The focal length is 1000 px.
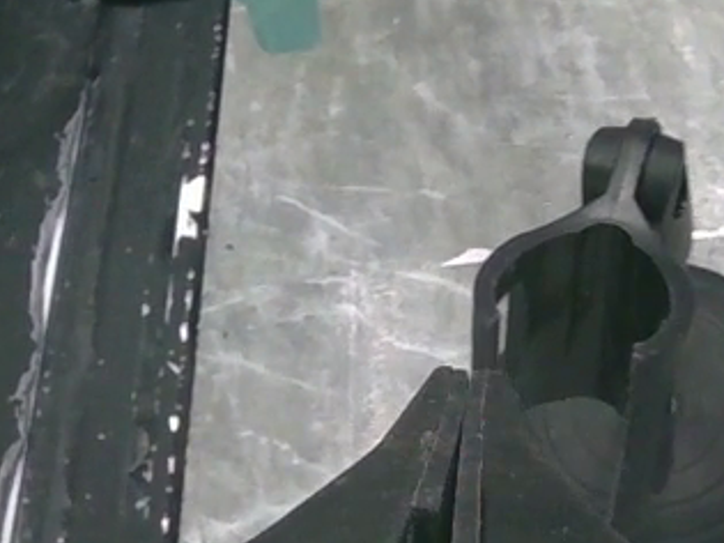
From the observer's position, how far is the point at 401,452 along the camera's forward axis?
0.11 metres

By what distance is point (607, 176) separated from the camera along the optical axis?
0.18 m

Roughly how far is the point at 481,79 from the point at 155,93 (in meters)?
0.15

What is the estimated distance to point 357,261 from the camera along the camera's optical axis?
40.8cm

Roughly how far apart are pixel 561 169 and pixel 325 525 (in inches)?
12.87

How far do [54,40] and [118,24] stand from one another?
0.03m

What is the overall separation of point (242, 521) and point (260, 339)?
7.1cm

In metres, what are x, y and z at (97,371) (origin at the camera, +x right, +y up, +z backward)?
(-0.104, -0.040, -0.419)

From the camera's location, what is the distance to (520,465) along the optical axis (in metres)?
0.10

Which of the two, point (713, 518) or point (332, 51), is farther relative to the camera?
point (332, 51)

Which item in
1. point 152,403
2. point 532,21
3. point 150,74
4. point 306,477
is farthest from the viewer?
point 150,74

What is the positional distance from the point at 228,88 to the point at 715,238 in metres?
0.23

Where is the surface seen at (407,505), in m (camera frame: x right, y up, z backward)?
(0.005, -0.022, -0.093)

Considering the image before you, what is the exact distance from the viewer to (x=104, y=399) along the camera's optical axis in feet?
1.35

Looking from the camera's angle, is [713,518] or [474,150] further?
[474,150]

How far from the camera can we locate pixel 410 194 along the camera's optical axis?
414mm

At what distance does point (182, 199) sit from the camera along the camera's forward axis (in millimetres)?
445

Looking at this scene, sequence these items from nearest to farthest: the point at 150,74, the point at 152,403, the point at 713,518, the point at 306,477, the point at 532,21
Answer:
the point at 713,518 < the point at 306,477 < the point at 152,403 < the point at 532,21 < the point at 150,74

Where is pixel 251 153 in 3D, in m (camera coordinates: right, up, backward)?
(-0.046, 0.052, -0.446)

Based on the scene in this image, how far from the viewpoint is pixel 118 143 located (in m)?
0.47

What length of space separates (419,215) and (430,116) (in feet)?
0.16

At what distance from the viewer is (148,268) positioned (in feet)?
1.43
